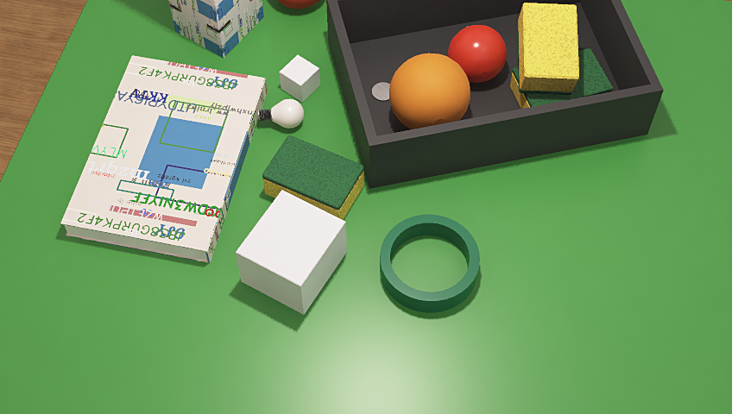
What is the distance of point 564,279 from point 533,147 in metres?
0.147

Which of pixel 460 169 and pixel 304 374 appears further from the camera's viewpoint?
pixel 460 169

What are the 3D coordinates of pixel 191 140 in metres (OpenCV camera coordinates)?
(-0.179, -0.068, 1.126)

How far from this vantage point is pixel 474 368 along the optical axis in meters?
1.015

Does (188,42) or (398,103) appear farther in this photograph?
(188,42)

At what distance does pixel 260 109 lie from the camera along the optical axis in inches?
46.09

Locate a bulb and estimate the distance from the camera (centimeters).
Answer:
(284, 114), 113.9 centimeters

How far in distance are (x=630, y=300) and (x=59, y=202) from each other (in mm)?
574

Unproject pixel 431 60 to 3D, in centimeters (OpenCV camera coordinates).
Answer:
(6.5, -14.6, 110.2)

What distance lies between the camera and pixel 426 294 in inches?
40.53

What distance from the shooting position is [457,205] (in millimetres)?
1110

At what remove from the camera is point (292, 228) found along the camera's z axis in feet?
3.375

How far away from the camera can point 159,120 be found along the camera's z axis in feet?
3.738

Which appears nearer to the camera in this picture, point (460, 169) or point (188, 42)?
point (460, 169)

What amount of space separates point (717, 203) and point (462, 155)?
262 mm

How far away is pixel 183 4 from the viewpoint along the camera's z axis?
117.9 cm

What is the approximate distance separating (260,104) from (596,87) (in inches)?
13.88

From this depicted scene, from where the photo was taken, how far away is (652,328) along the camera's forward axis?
1037mm
